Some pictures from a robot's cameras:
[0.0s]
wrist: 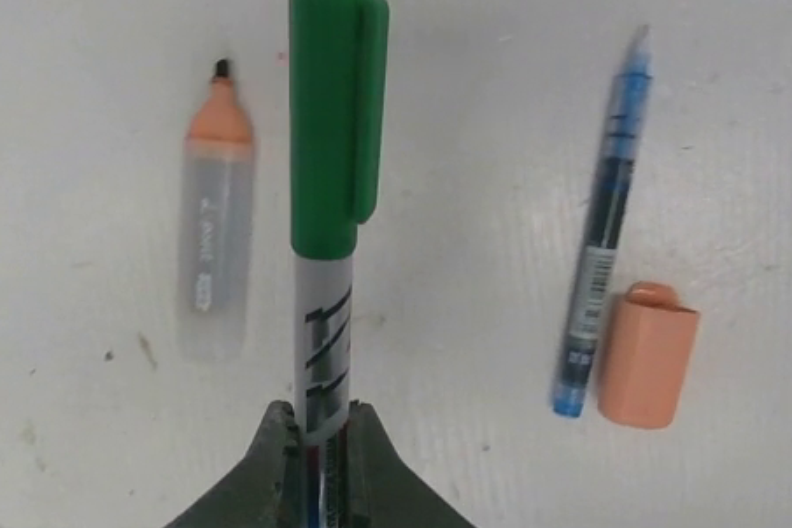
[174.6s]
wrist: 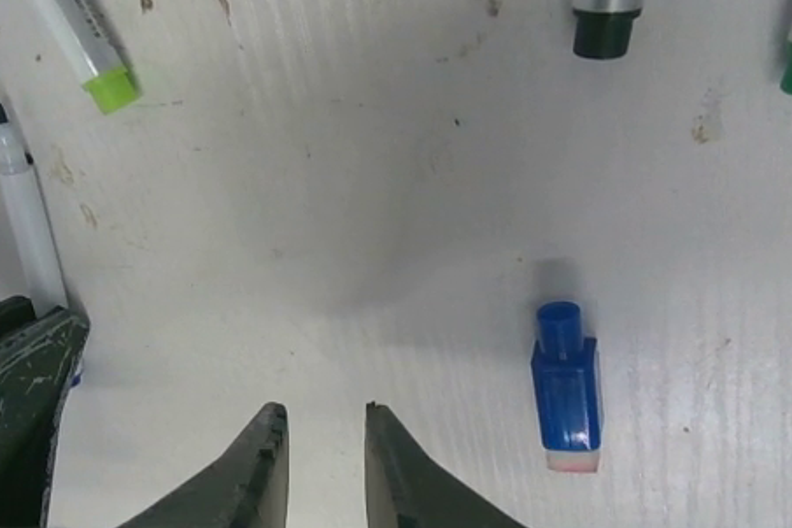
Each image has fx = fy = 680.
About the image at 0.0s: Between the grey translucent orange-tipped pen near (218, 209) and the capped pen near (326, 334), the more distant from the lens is the grey translucent orange-tipped pen.
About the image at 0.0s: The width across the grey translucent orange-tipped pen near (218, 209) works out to 0.024 meters.
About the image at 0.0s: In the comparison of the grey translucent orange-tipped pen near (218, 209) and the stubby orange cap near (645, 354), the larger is the grey translucent orange-tipped pen.
